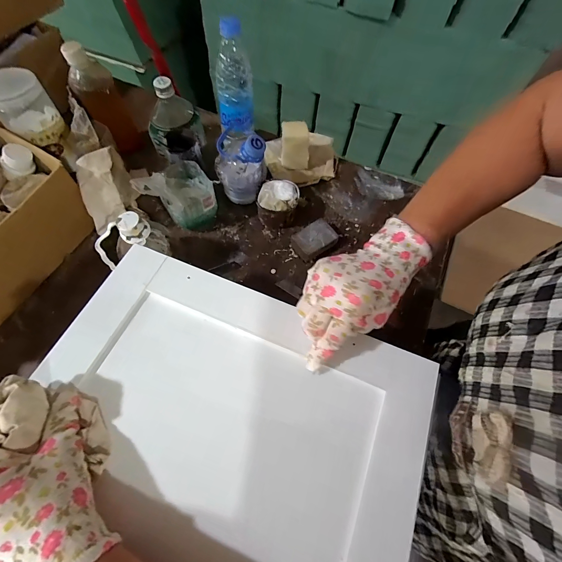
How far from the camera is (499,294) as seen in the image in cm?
25.1

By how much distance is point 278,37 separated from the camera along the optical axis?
0.883 m

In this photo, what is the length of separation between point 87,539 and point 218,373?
0.140m

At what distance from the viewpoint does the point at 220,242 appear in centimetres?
50.1

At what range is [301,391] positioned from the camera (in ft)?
0.933

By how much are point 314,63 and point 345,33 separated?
0.124 metres

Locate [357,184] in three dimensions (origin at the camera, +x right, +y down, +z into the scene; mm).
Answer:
(153, -192, 582)

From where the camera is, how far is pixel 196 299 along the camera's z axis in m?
0.312

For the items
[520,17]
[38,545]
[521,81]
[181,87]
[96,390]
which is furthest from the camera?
[181,87]

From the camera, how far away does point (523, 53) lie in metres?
0.731

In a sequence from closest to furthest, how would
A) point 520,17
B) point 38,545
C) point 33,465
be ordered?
point 38,545 → point 33,465 → point 520,17

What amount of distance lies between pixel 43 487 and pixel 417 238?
0.352 m

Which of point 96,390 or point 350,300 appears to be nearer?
point 350,300

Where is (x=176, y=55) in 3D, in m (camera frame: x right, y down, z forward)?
(-0.453, -0.980, 1.274)

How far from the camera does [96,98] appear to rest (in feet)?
1.639

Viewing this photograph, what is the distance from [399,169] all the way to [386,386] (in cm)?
111.9

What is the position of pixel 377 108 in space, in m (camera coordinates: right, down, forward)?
(0.324, -0.578, 0.984)

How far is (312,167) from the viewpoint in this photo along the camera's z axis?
1.899 ft

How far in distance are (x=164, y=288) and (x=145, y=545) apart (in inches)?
8.47

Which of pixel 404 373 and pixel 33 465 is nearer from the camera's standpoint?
pixel 33 465

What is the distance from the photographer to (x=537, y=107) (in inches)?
10.27

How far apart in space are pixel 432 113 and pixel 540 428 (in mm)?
1048
